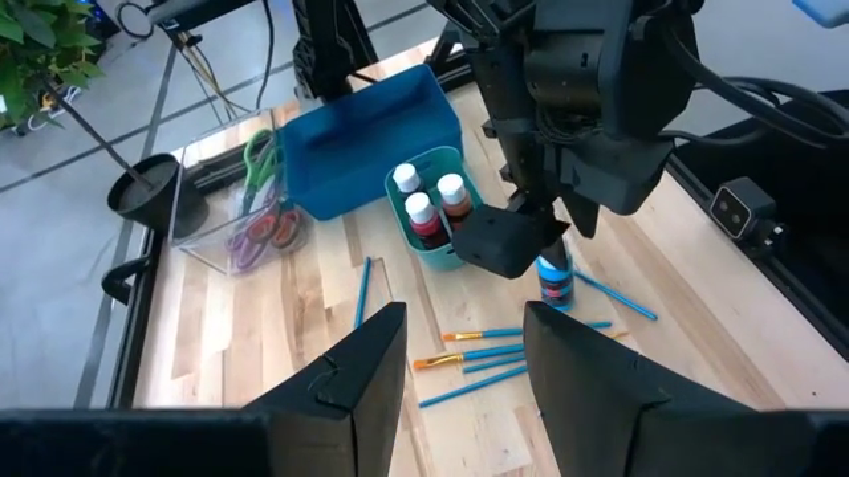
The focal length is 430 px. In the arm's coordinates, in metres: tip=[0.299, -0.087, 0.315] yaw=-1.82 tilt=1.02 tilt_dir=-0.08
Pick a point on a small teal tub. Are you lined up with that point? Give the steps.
Small teal tub: pixel (442, 257)
Where the gripper would land if it went straight down: below the picture
Error right in the picture ≈ -0.076 m
Error up in the picture ≈ 0.226 m
Picture right, in the arm's axes = (cos(yaw), sin(yaw)) = (cos(-1.82), sin(-1.82)) = (-0.247, -0.969)
Picture up, in the arm's axes = (-sin(yaw), cos(yaw)) = (0.969, -0.247)
Move = error right × picture right + error up × picture up = -0.076 × (-0.247, -0.969) + 0.226 × (0.969, -0.247) = (0.238, 0.018) m
Goal = tip + move = (0.299, -0.087) + (0.238, 0.018) = (0.537, -0.069) m
Distance to move = √(0.238² + 0.018²) = 0.239 m
Lined up (within 0.02 m)? 0.239 ≥ 0.02, so no
